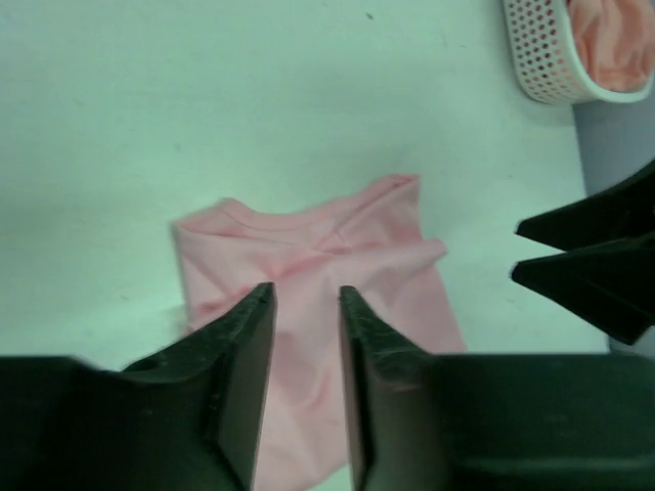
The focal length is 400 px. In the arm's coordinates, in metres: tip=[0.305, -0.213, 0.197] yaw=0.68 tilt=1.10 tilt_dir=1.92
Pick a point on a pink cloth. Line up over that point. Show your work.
Pink cloth: pixel (360, 240)
Where the gripper would land: (182, 295)
Error right in the image ≈ 0.157 m
Error up in the image ≈ 0.051 m
Image right, in the arm's axes = (cos(yaw), sin(yaw)) = (cos(0.68), sin(0.68)) = (0.778, 0.629)
Image up, in the arm's axes = (-sin(yaw), cos(yaw)) = (-0.629, 0.778)
Move = error right × image right + error up × image up = 0.157 × (0.778, 0.629) + 0.051 × (-0.629, 0.778) = (0.090, 0.138) m
Target = tip + move = (0.305, -0.213) + (0.090, 0.138) = (0.395, -0.075) m
Distance to move = √(0.090² + 0.138²) = 0.165 m
Lined up already (within 0.02 m)? 0.165 ≥ 0.02, so no
